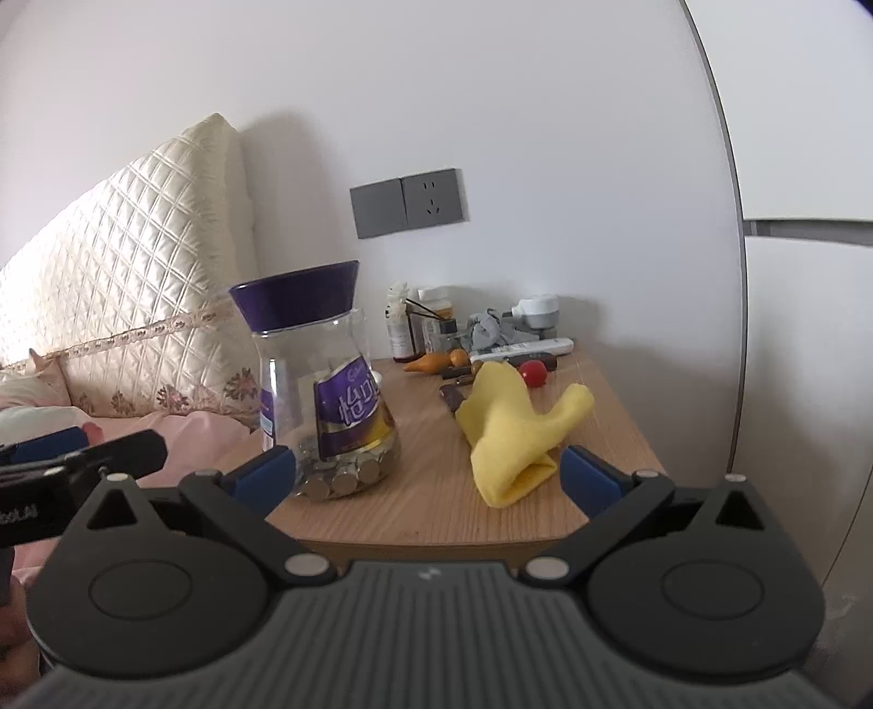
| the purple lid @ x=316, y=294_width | 3.7cm. |
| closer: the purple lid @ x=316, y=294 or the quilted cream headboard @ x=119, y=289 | The purple lid. |
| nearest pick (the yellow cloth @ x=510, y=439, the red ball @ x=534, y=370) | The yellow cloth. |
